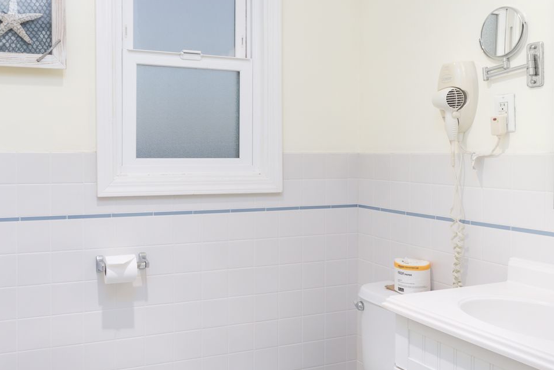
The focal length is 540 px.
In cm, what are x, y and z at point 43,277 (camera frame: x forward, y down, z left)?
(185, 33, 83)

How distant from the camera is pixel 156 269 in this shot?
2038 mm

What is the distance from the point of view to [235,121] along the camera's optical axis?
2.24 metres

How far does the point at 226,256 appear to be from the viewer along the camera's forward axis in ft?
7.12

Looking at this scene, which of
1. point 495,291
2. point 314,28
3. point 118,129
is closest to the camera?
point 495,291

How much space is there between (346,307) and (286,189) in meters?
0.60

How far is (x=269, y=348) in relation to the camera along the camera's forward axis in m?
2.27

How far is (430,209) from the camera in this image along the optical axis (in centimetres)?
207

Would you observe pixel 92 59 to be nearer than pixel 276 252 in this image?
Yes

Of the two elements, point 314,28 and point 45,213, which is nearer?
point 45,213

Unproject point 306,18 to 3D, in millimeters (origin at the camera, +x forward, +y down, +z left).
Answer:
(2303, -715, -118)

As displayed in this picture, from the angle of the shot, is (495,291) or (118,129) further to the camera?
(118,129)

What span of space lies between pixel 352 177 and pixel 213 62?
80 cm

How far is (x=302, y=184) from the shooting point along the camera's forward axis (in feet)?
7.61

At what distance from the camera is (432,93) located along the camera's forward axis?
2.05 m

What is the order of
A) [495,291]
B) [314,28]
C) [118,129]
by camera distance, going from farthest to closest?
[314,28], [118,129], [495,291]

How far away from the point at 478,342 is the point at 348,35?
5.06 feet

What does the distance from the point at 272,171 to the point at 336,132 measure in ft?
1.20

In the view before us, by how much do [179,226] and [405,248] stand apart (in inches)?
35.0

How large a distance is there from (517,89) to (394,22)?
0.66 metres

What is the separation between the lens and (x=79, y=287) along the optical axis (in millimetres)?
1906

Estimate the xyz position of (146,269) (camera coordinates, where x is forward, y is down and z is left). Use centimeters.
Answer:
(201, 32, 50)

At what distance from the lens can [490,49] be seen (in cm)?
181
